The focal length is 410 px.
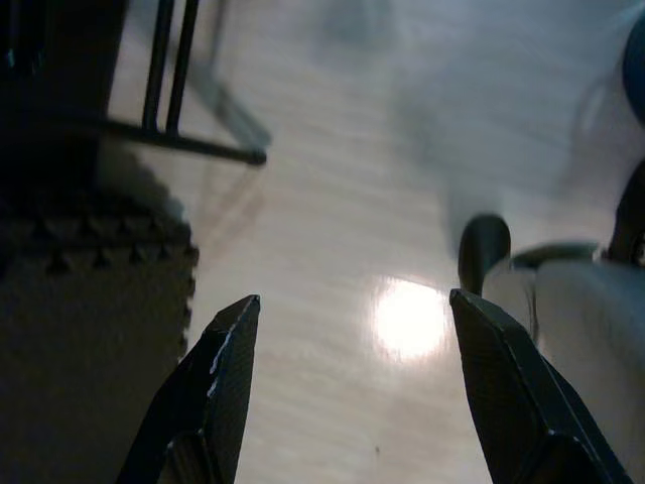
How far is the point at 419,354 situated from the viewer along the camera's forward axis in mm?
650

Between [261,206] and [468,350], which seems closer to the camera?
[468,350]

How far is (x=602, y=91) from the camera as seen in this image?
564 mm

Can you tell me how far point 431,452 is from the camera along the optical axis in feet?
2.208

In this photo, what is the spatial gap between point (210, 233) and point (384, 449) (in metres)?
0.471

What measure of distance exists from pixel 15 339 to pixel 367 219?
0.477 meters

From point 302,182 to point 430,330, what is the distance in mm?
310

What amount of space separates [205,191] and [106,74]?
0.238 metres

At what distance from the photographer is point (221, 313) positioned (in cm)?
10.1

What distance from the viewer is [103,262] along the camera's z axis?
0.551 meters

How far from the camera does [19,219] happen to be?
48.7 centimetres

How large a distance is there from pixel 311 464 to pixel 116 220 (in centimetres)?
51.6

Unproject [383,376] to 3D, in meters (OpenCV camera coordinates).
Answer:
(0.095, 0.223, 0.664)

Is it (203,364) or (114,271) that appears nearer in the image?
(203,364)

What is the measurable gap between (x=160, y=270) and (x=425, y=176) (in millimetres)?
431

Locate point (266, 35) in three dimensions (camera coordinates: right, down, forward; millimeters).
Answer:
(-92, -321, 638)

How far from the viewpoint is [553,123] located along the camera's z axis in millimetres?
582

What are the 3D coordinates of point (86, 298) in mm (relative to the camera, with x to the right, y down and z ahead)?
(-313, 78, 530)

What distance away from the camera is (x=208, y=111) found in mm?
666

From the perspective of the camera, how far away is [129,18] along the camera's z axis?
0.663 m
